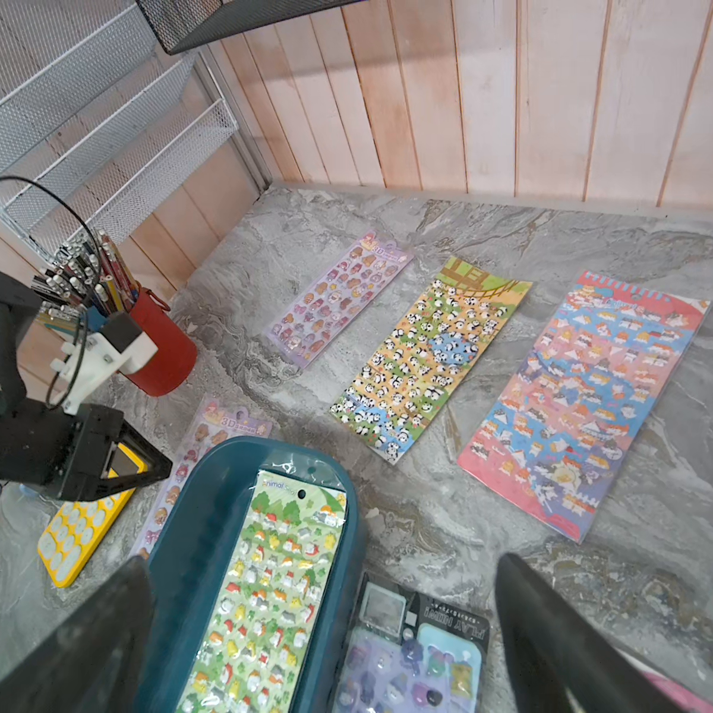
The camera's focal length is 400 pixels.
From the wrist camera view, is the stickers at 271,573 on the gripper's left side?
Yes
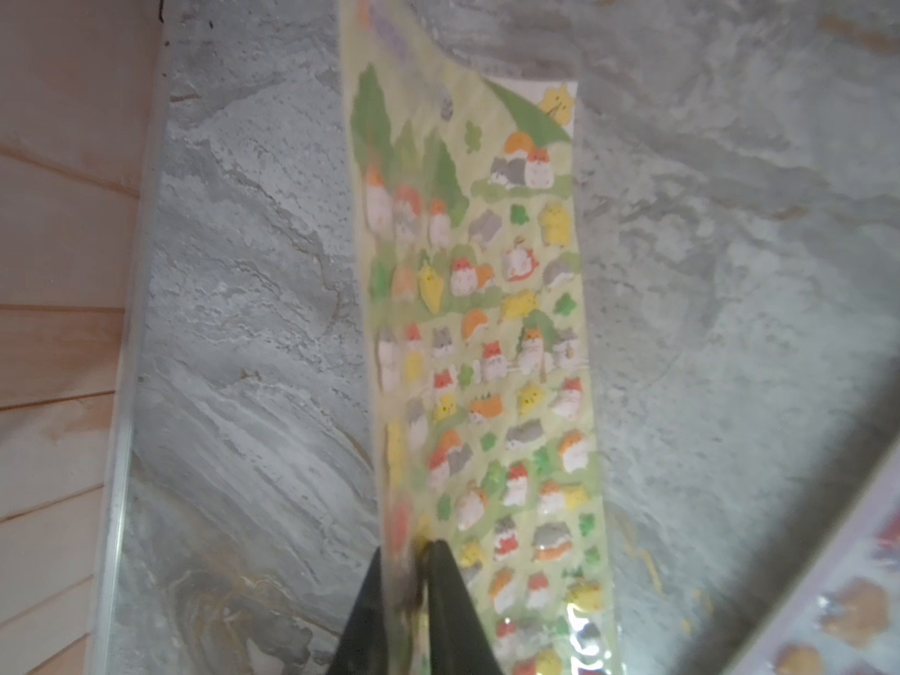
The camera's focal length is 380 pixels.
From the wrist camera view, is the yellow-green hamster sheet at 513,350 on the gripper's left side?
No
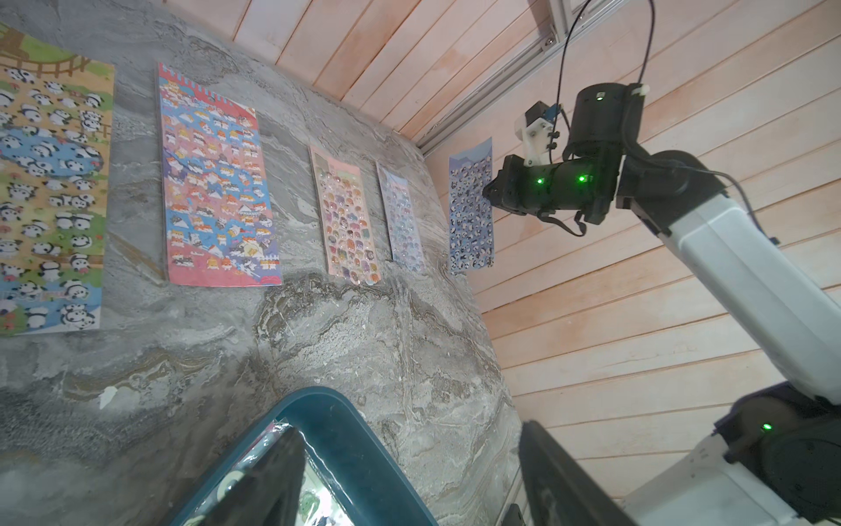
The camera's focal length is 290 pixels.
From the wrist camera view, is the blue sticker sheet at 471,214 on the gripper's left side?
No
